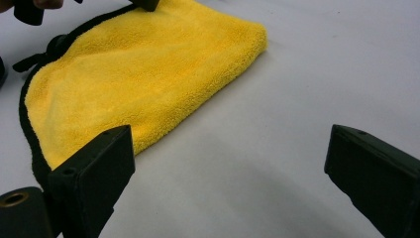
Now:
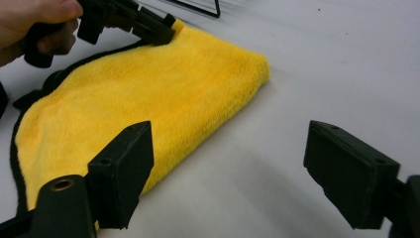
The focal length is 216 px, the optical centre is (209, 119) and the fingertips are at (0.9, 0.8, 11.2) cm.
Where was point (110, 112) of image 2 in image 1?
[118, 75]
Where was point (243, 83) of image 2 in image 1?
[243, 48]
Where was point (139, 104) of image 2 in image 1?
[145, 68]
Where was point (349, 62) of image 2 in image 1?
[340, 37]
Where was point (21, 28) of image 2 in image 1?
out of view
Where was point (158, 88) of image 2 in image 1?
[164, 53]
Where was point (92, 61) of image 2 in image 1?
[95, 27]
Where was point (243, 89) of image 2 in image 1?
[243, 54]
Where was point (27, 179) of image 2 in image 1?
[39, 135]
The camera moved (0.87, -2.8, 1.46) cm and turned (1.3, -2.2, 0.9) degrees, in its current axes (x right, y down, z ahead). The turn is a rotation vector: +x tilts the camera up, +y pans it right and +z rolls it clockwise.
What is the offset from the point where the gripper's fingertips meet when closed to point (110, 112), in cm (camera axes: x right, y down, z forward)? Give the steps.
Match in image 1: (118, 75)
Lens distortion: small
Corrected for the turn = (118, 75) rotated by (-1.3, 2.2, -0.9) degrees = (127, 82)
Parallax in y = 82 − 112 = -30 px
Pixels from centre = 82 − 119 = -37 px
Depth = (focal length × move down − pixels from centre × move ahead) / parallax = (216 × (-2.8) − (-37) × 1.46) / (-30) = (-604.8 − (-54.02)) / (-30) = -550.78 / (-30) = 18.4 cm
Right of the camera = (x − centre x) × depth / focal length = (110 − 209) × 18.4 / 216 = -8.4 cm
Down from the camera = (y − centre y) × depth / focal length = (112 − 119) × 18.4 / 216 = -0.6 cm
From the fingertips = (right, down, depth) − fingertips = (-8.4, -0.6, 18.4) − (0.9, 0.8, 11.2) = (-9.3, -1.4, 7.2) cm
Between the fingers? no
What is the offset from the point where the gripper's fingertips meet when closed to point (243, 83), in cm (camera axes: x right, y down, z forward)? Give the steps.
Match in image 1: (243, 48)
Lens distortion: small
Corrected for the turn = (243, 48) rotated by (-1.3, 2.2, -0.9) degrees = (250, 52)
Parallax in y = 52 − 83 = -31 px
Pixels from centre = 52 − 119 = -67 px
Depth = (focal length × move down − pixels from centre × move ahead) / parallax = (216 × (-2.8) − (-67) × 1.46) / (-31) = (-604.8 − (-97.82)) / (-31) = -506.98 / (-31) = 16.4 cm
Right of the camera = (x − centre x) × depth / focal length = (243 − 209) × 16.4 / 216 = 2.6 cm
Down from the camera = (y − centre y) × depth / focal length = (83 − 119) × 16.4 / 216 = -2.7 cm
From the fingertips = (right, down, depth) − fingertips = (2.6, -2.7, 16.4) − (0.9, 0.8, 11.2) = (1.7, -3.5, 5.2) cm
Between the fingers? no
